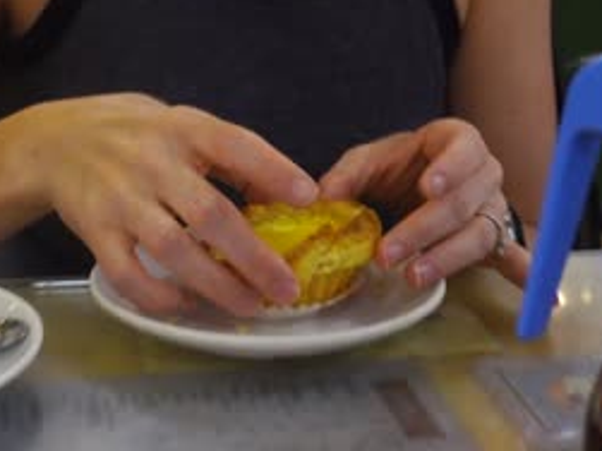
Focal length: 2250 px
object length the white plate at <284, 334>: 5.6 inches.
the white plate at <284, 334> z distance from camera: 37.3 inches.
